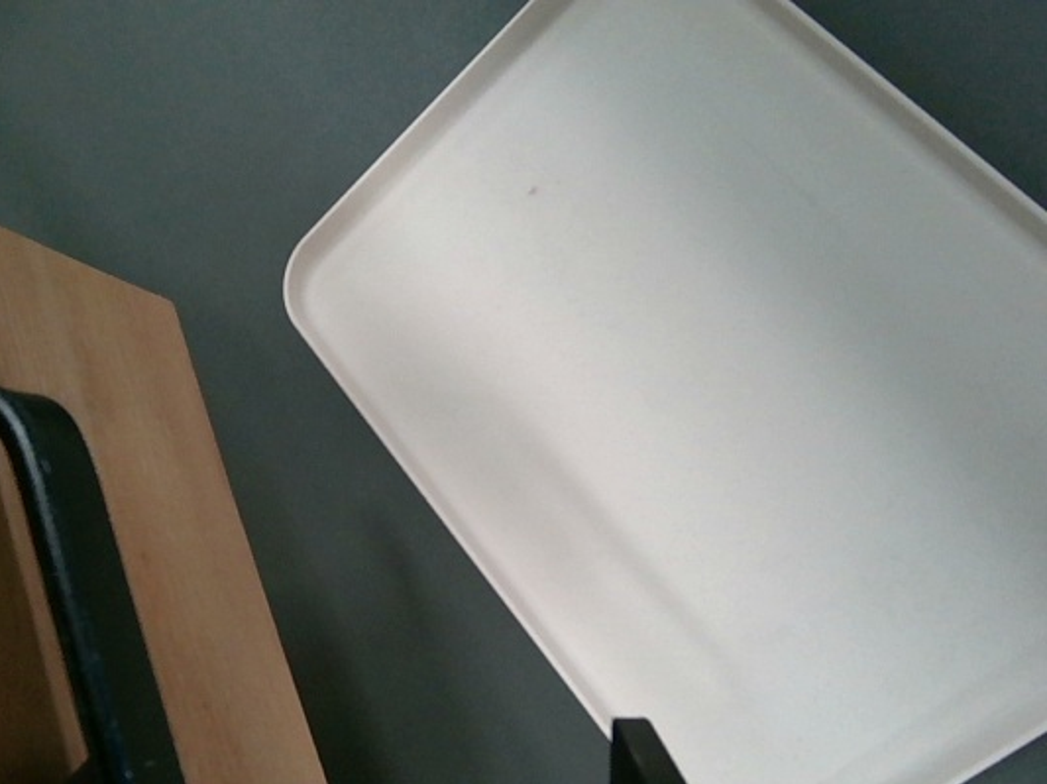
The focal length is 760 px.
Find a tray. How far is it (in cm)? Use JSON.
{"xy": [682, 313], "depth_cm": 34.8}
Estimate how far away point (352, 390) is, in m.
0.40
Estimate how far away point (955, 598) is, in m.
0.30
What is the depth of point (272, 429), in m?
0.42
